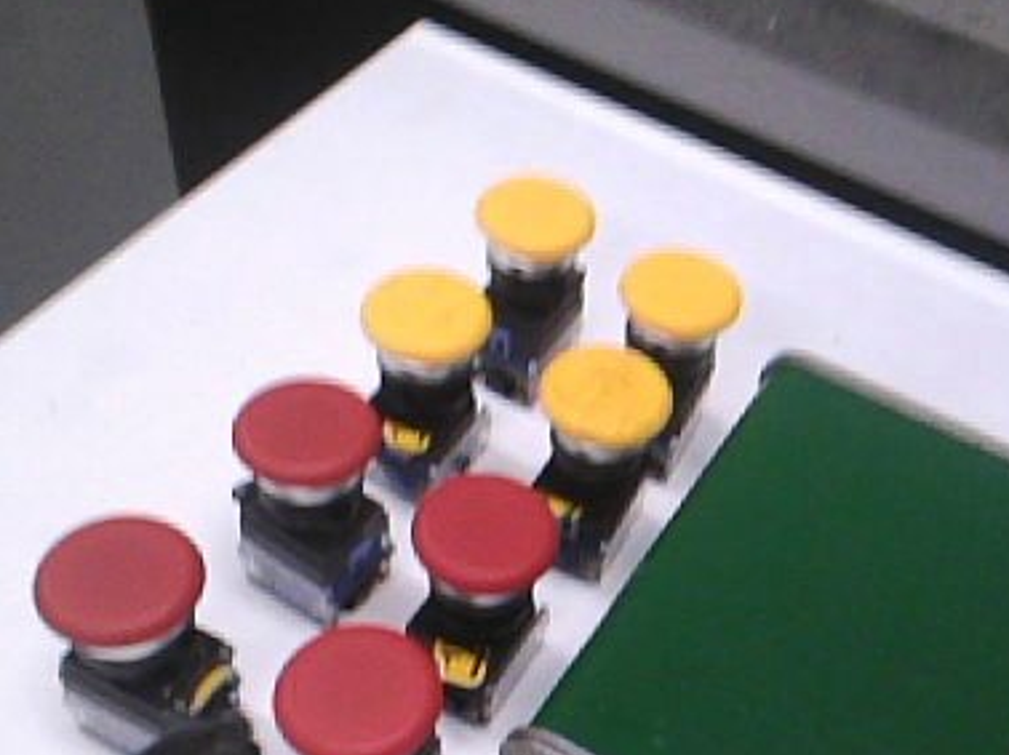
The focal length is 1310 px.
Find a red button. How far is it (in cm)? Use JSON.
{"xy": [361, 689], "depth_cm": 30.5}
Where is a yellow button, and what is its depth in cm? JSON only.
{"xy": [428, 316], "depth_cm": 38.4}
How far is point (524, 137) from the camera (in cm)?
55.2
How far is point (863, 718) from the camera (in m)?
0.329
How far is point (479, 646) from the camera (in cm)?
36.0
